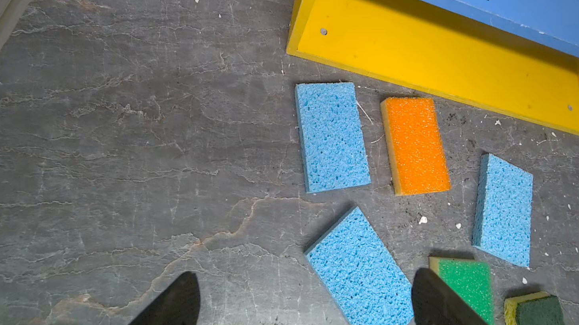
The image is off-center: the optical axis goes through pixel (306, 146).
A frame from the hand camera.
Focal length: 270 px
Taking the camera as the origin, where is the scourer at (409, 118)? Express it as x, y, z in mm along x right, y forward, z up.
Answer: (131, 338, 23)
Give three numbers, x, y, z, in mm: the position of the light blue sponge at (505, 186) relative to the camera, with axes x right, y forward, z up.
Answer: (267, 358, -61)
